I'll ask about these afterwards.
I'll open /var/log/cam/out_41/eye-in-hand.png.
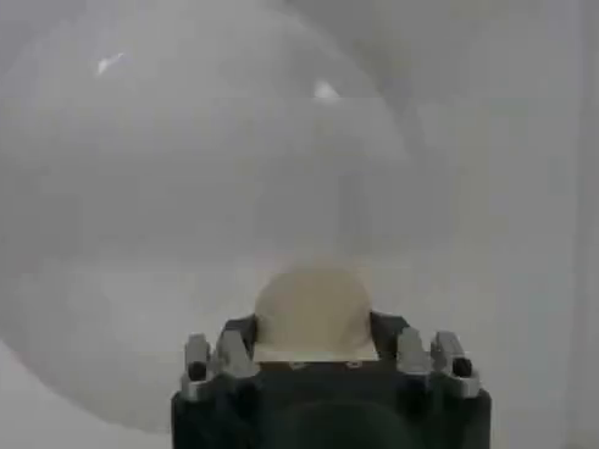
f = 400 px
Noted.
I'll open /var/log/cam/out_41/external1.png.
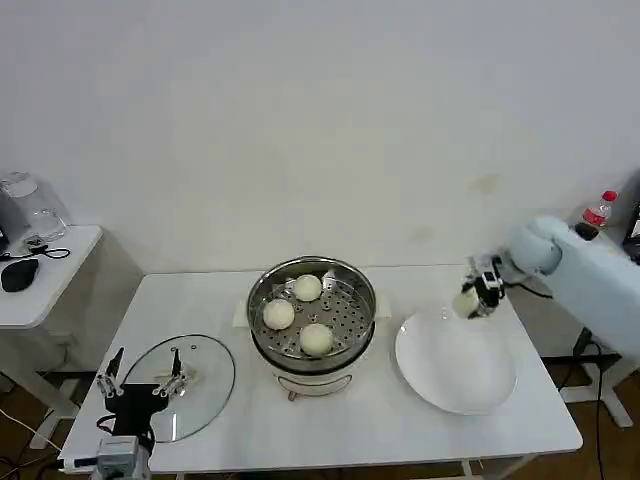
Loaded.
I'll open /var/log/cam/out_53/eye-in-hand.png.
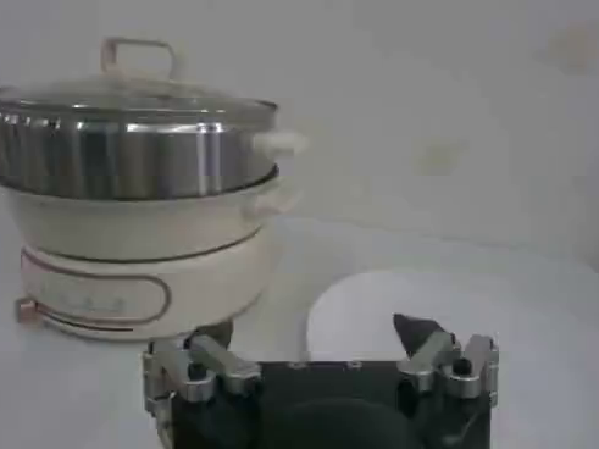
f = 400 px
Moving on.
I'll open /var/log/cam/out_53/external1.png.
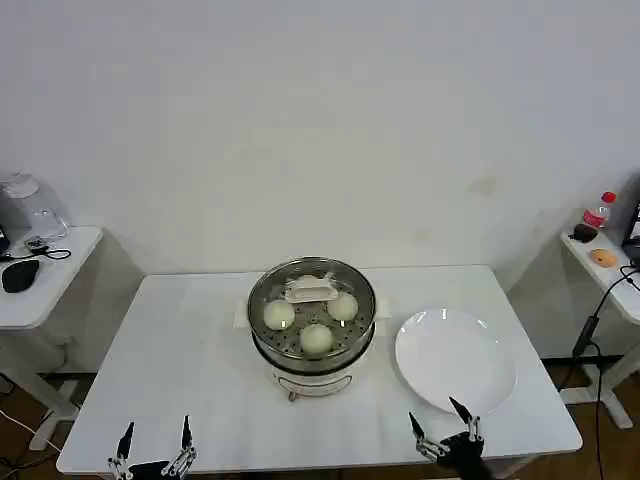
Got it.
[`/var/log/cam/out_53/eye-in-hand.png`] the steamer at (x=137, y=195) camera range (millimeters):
334
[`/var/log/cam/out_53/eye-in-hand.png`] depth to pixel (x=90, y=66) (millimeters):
797
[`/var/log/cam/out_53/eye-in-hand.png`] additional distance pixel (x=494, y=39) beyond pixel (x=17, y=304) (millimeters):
194
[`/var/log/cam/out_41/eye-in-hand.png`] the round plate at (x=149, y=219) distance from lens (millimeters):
279
